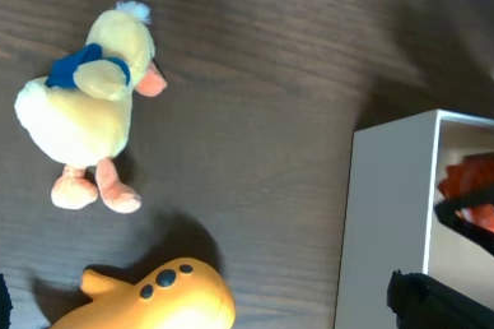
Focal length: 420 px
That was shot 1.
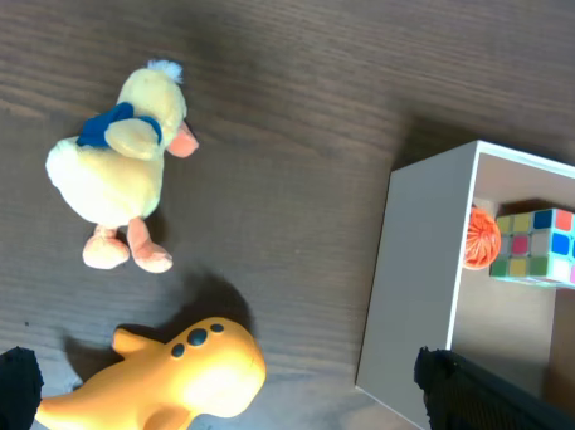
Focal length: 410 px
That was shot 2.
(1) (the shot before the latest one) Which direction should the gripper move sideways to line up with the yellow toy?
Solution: left
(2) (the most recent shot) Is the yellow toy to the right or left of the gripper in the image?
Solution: left
